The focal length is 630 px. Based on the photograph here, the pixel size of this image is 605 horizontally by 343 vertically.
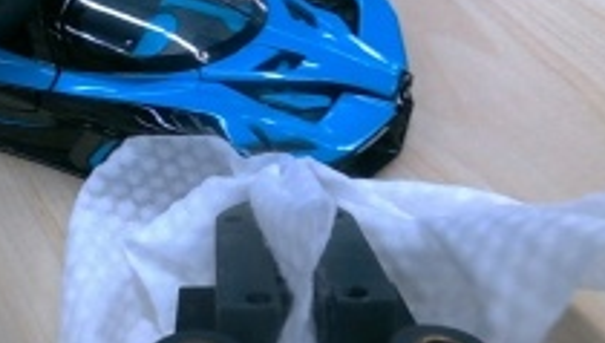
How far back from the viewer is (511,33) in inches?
6.36

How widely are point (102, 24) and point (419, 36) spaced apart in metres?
0.08

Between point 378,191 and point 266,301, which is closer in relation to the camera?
point 266,301

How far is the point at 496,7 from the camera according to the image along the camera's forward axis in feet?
0.55

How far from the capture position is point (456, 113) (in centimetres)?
14.4

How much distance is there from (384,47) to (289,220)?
56 mm

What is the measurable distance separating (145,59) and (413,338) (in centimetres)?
7.5

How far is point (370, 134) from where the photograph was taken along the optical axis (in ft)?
0.39

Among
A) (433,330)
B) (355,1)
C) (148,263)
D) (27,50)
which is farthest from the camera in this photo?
(355,1)

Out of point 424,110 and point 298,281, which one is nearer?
point 298,281

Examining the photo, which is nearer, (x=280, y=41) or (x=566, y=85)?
(x=280, y=41)

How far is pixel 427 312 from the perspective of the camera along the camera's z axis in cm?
9.0

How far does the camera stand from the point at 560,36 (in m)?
0.16

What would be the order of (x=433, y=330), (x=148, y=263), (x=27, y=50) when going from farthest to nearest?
1. (x=27, y=50)
2. (x=148, y=263)
3. (x=433, y=330)

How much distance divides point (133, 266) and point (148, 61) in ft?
0.14

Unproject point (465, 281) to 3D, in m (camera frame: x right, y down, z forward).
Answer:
(0.022, 0.015, 0.090)

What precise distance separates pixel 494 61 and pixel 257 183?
0.274 ft

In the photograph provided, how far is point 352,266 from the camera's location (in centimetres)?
7.7

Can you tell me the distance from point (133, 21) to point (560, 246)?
0.268 feet

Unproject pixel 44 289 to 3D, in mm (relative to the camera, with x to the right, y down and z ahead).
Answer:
(-48, 22, 111)

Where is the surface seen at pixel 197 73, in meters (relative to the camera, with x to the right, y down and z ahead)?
(-0.020, -0.018, 0.115)

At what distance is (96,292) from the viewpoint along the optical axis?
0.304ft

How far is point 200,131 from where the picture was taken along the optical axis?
0.330ft
